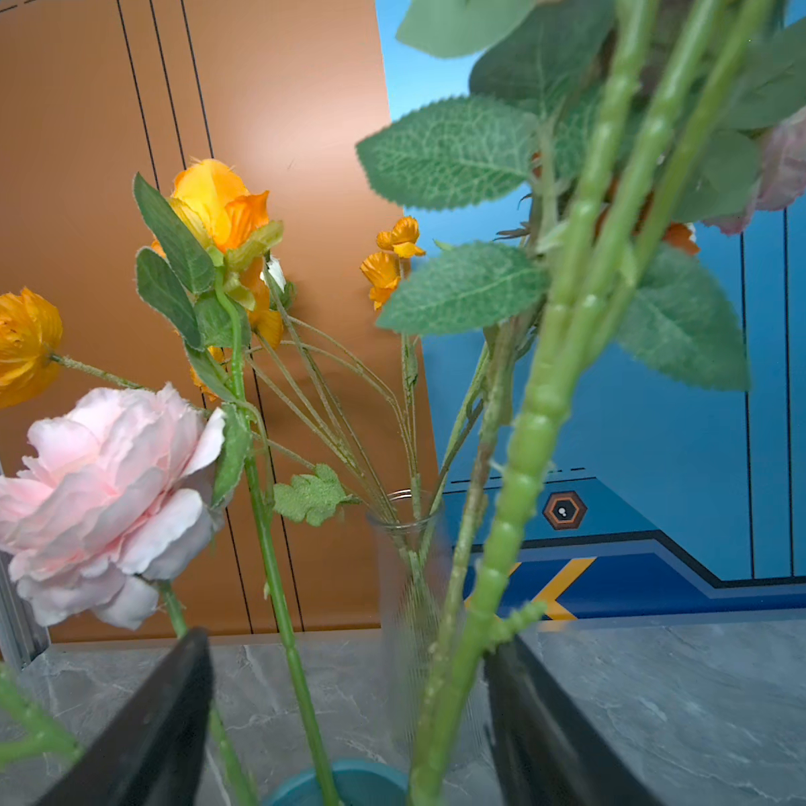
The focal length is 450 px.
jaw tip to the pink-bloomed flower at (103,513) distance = 2.8 in
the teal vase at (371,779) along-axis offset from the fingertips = 0.7 in
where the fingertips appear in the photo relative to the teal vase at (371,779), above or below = above
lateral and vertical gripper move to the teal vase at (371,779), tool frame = right: 0.4 in; down: 3.5 in
